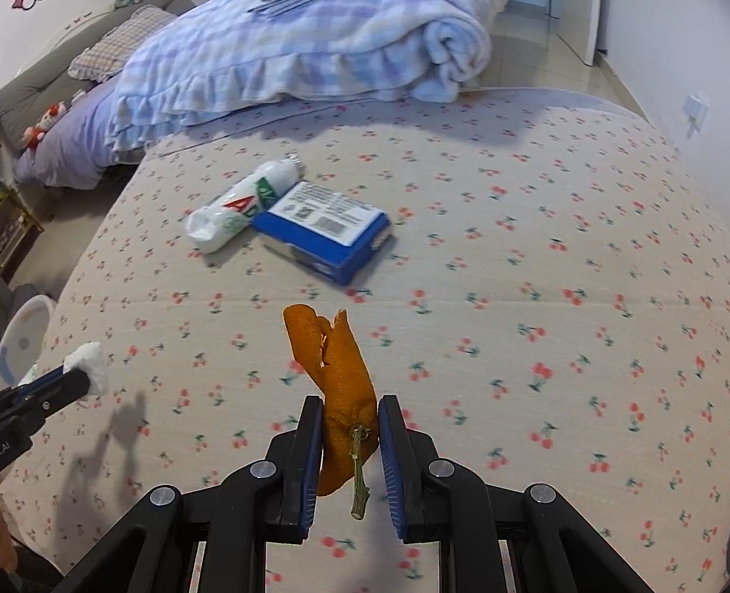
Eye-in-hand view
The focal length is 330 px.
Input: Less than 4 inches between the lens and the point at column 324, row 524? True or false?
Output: False
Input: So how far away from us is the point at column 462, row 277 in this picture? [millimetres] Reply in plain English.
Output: Seen from the camera, the point at column 462, row 277 lies at a depth of 220 millimetres.
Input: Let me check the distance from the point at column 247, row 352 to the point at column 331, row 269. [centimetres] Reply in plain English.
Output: Between the point at column 247, row 352 and the point at column 331, row 269, the distance is 8.0 centimetres.
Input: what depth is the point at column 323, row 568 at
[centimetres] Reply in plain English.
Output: The point at column 323, row 568 is at a depth of 13.5 centimetres.
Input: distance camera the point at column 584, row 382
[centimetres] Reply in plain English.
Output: The camera is separated from the point at column 584, row 382 by 16.9 centimetres.
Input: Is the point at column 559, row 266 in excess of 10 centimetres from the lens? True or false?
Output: True
